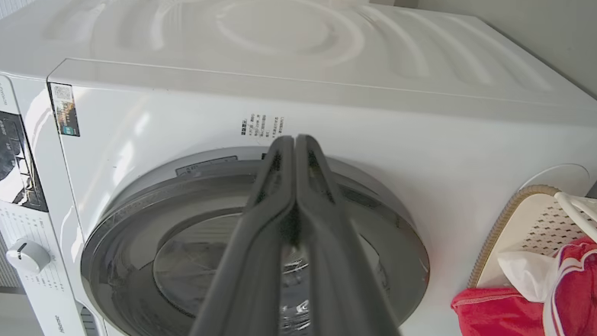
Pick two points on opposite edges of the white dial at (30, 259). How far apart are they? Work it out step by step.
Real span ≈ 5.3 cm
Opposite edges: (13, 243), (40, 269)
Apparent span = √((40 − 13)² + (269 − 243)²) = 37 px
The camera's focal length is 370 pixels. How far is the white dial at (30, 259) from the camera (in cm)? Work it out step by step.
Distance = focal length × real span / apparent span = 370 × 5.3 / 37 = 53.0 cm
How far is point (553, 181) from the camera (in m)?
0.485
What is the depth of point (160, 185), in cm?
43.5
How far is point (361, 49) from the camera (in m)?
0.575
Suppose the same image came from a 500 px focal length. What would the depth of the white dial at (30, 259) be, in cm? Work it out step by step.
Distance = focal length × real span / apparent span = 500 × 5.3 / 37 = 71.6 cm
